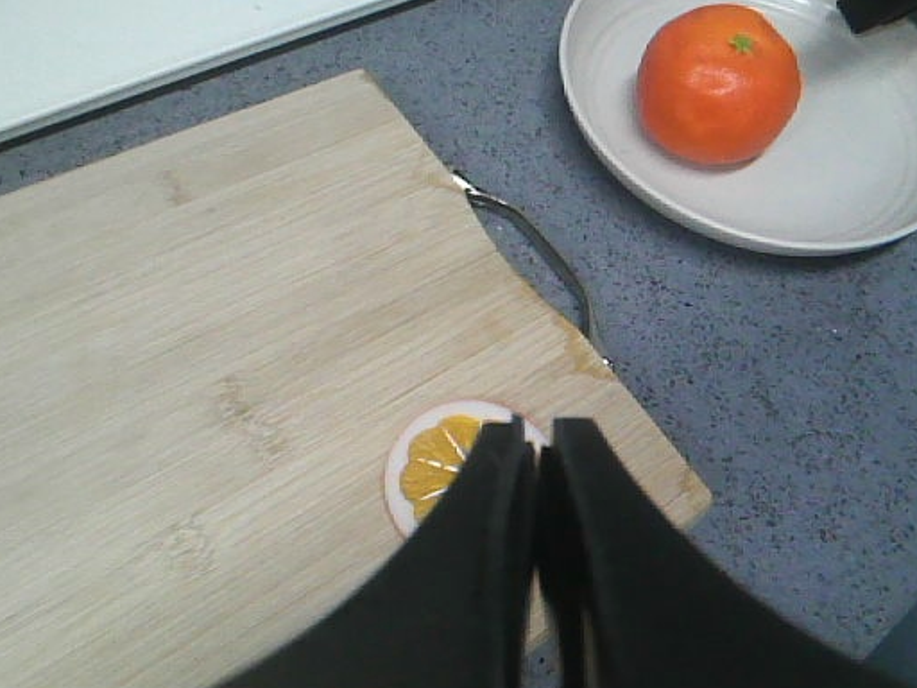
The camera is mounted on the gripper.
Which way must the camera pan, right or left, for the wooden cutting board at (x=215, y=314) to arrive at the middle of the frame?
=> left
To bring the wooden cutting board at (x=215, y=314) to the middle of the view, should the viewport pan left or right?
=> left
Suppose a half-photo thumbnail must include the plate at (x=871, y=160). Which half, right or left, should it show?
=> right
